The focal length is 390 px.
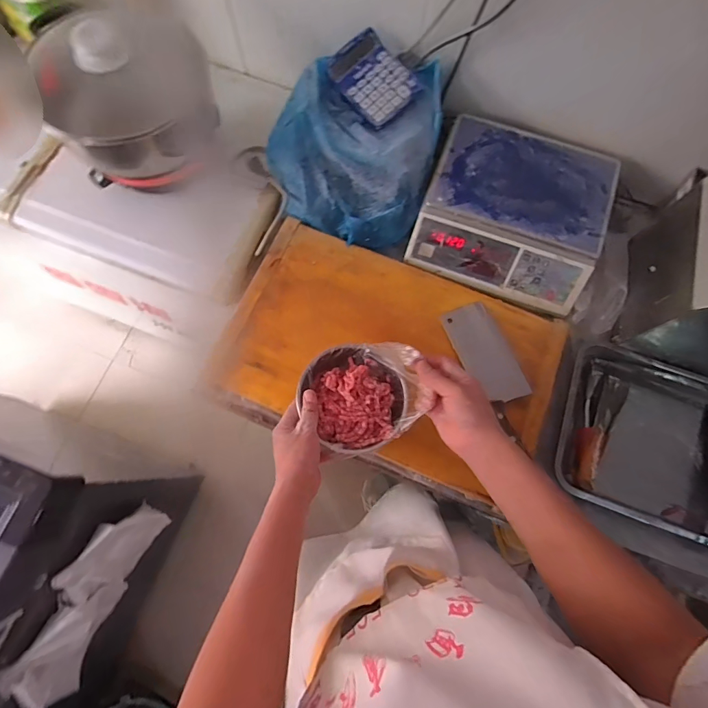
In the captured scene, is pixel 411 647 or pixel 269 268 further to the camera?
pixel 269 268

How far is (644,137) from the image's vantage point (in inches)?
29.12

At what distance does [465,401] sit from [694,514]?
55.3 centimetres

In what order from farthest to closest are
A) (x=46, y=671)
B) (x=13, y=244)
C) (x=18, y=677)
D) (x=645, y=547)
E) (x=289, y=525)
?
(x=13, y=244)
(x=46, y=671)
(x=18, y=677)
(x=645, y=547)
(x=289, y=525)

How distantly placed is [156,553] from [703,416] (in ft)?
5.077

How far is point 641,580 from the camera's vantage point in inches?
14.66

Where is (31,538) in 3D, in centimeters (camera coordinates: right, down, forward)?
(-53.3, 30.6, 64.7)

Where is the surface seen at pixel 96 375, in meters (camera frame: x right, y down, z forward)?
(-1.044, 0.088, 1.586)

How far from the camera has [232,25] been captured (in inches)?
32.30

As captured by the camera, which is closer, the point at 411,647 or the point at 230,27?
the point at 411,647

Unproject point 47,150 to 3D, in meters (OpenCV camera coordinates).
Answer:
(-0.638, -0.424, 0.815)

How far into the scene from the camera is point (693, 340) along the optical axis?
30.04 inches

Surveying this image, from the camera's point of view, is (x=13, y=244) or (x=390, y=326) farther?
(x=13, y=244)

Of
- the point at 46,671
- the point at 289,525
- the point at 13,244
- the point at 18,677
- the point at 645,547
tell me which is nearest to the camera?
the point at 289,525

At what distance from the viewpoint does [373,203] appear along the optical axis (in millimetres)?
757

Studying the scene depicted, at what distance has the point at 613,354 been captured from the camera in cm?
76.1

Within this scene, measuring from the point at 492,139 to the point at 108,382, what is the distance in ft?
5.223

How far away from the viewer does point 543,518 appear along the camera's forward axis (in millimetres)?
432

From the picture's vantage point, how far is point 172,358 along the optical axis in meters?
1.593

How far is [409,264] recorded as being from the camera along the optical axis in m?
0.793

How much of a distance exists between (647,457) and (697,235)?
0.402 m

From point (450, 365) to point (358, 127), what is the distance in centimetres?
47.1

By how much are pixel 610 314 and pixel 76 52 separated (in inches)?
39.59
